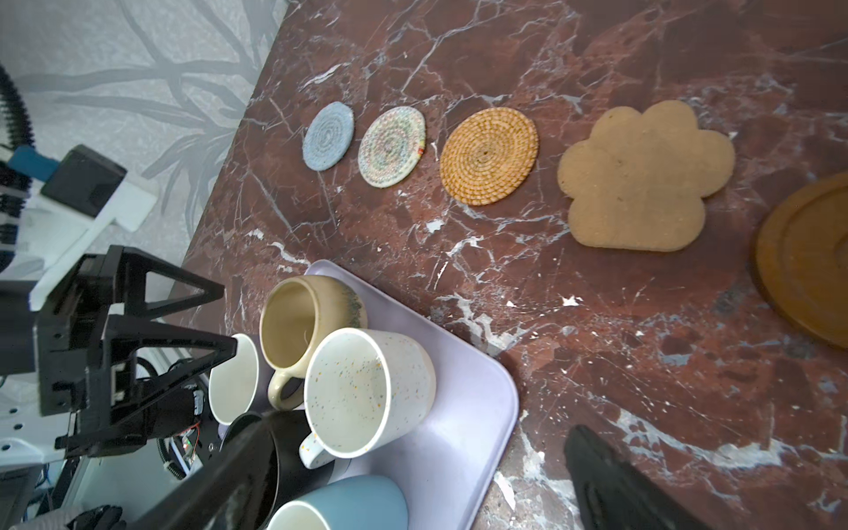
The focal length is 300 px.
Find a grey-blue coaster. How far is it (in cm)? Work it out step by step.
Position in the image: (327, 135)
Edges: (310, 168), (346, 105)
Span in pixels = √((346 - 310)² + (168 - 105)²) = 73 px
Actual span ≈ 10.7 cm
Depth = focal length × actual span / span in pixels = 300 × 10.7 / 73 = 44.0 cm
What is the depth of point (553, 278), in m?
0.269
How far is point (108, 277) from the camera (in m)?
0.214
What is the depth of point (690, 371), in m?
0.211
